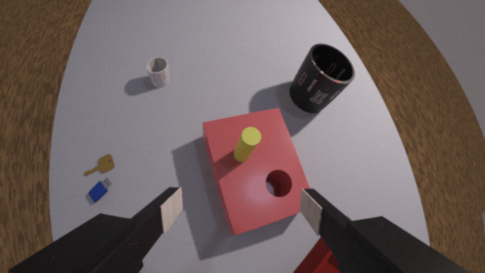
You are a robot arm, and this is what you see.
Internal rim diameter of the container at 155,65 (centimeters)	3.3 centimetres
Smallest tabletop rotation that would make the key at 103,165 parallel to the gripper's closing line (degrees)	30 degrees
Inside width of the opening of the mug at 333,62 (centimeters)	7.6 centimetres
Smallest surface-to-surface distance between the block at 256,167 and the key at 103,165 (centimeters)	14.5 centimetres
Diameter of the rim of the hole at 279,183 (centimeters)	3.7 centimetres
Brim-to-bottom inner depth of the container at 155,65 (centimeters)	3.8 centimetres
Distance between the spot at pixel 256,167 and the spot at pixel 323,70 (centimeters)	23.6 centimetres
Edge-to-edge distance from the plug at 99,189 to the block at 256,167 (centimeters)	15.2 centimetres
